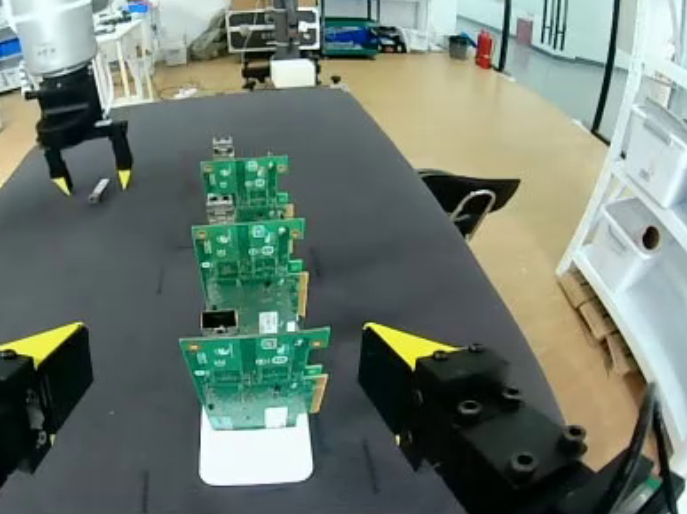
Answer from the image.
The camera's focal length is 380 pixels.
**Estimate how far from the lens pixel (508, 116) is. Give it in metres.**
The distance from the camera to pixel (508, 116) is 2.796 m.

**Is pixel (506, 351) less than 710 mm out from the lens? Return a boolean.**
True

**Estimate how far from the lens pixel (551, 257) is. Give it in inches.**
The z-distance from the camera to pixel (551, 257) is 63.7 in.

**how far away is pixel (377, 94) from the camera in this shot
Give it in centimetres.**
In camera coordinates, pixel (377, 94) has a depth of 287.8 cm.

